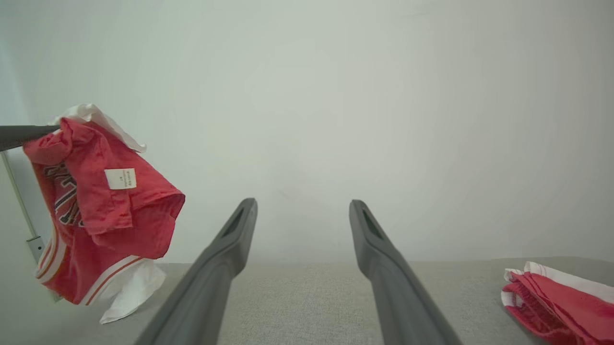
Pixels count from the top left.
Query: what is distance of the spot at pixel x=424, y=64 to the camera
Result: I'd estimate 55.3 cm.
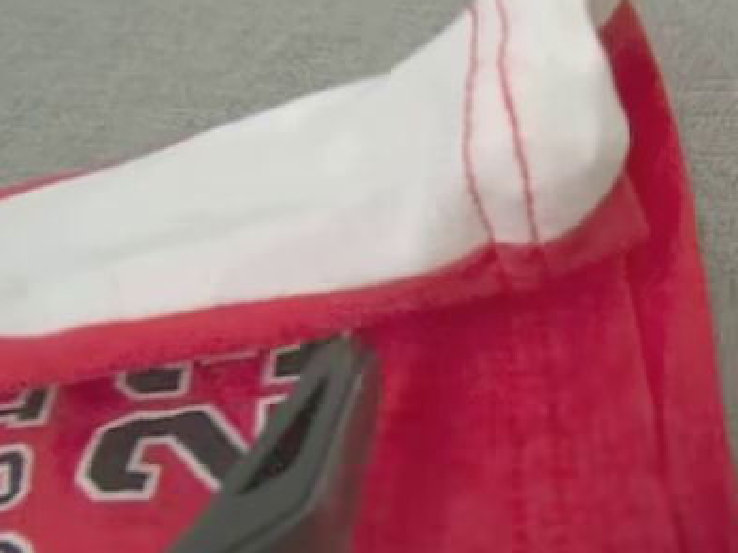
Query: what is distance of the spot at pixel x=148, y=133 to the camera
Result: I'd estimate 20.0 cm.
